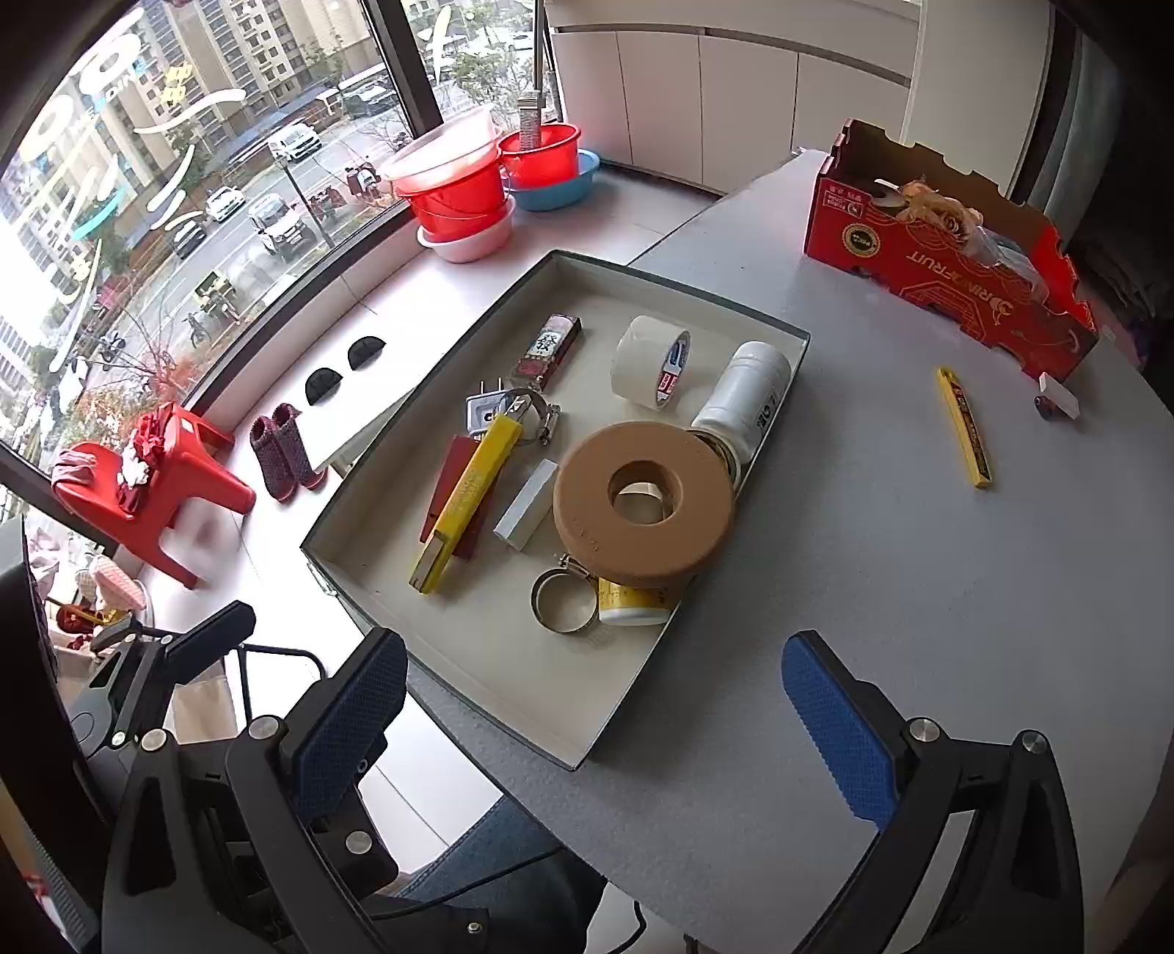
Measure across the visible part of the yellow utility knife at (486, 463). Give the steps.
Physical size ≈ 13.1 cm
Edges: (415, 588), (525, 395)
Apparent size = √((525 - 415)² + (588 - 395)²) = 222 px
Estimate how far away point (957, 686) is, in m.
0.19
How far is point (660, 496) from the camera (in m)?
0.23
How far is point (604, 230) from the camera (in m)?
1.22
